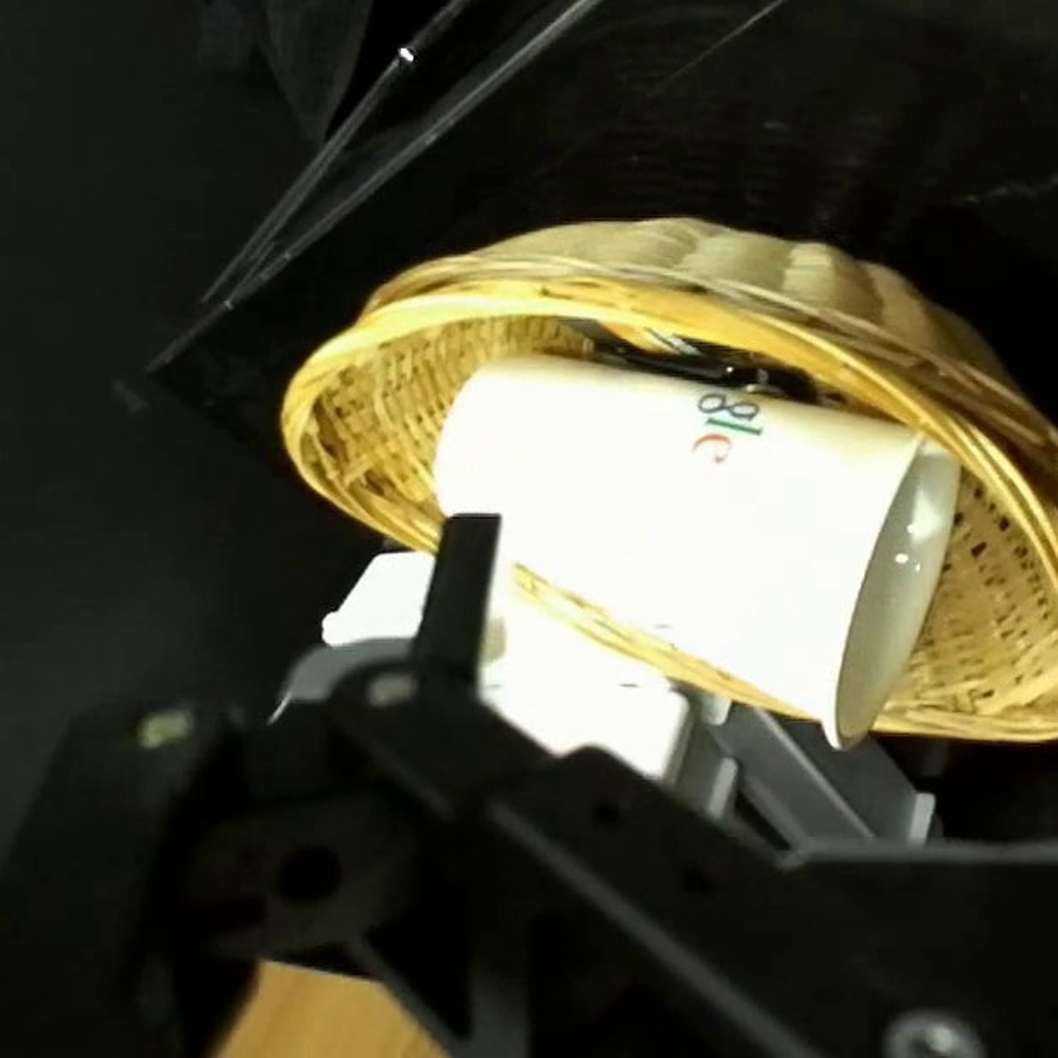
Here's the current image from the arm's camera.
**Is the white cup's width under 5 cm? Write 1 for yes and 0 for no.**
0

